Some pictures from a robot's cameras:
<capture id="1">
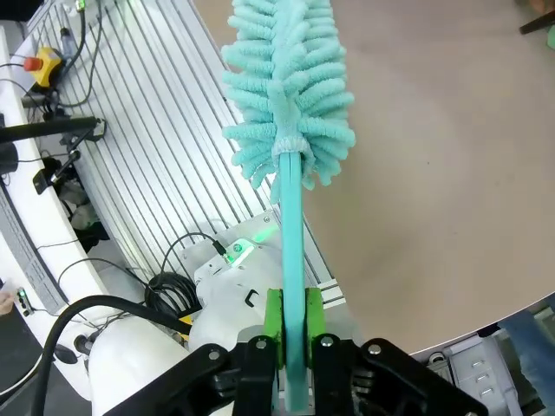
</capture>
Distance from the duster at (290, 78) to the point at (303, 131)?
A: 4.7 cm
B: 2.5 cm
B
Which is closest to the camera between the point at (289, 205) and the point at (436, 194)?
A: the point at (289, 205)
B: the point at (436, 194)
A
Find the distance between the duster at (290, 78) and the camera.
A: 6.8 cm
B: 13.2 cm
B
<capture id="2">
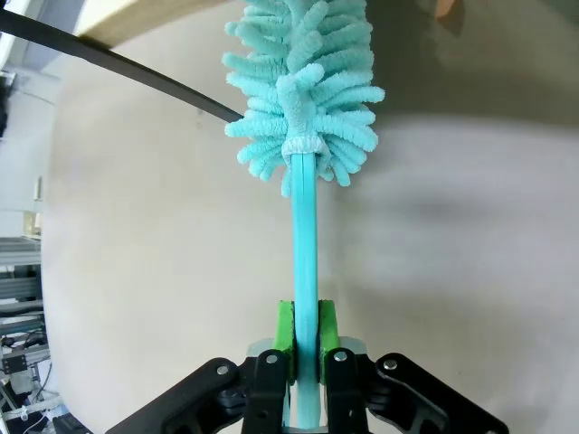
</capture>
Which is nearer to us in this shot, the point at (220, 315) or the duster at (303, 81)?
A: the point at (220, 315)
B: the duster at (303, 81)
B
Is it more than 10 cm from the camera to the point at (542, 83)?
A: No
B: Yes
B
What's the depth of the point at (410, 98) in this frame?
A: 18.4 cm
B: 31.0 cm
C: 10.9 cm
A
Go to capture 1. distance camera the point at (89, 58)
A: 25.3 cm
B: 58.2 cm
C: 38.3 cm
B
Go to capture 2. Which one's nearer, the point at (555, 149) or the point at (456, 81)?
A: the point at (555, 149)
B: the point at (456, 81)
A
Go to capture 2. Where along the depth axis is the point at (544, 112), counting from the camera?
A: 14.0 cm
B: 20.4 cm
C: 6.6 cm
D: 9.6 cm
A
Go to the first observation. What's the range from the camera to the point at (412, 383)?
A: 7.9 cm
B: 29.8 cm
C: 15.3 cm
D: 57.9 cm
A
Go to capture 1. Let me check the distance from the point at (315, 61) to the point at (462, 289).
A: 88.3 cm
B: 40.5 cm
B
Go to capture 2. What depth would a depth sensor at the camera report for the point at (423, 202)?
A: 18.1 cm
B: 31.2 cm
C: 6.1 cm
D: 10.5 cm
A
